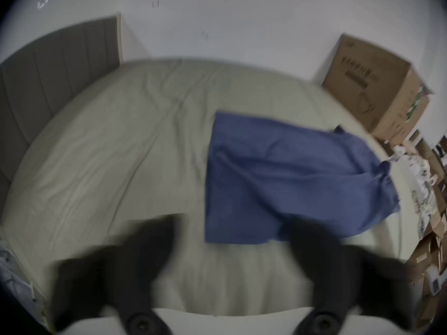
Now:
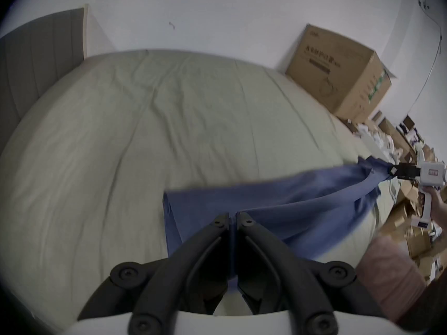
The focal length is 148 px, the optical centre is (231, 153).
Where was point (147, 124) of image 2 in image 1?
[166, 138]
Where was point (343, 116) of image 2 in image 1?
[380, 136]
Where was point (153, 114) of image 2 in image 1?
[174, 128]
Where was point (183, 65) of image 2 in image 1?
[214, 75]
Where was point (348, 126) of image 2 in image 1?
[385, 146]
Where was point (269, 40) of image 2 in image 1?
[304, 51]
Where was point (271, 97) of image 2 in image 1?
[303, 113]
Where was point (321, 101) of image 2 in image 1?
[358, 119]
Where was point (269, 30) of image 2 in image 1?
[303, 40]
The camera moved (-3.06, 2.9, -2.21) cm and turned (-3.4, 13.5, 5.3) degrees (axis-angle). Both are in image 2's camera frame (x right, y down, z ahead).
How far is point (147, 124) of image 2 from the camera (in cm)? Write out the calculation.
In image 1: (166, 138)
Lens distortion: too large to triangulate
Depth ≈ 26.8 cm
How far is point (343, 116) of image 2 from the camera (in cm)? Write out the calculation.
In image 1: (380, 136)
Lens distortion: too large to triangulate
Depth ≈ 75.9 cm
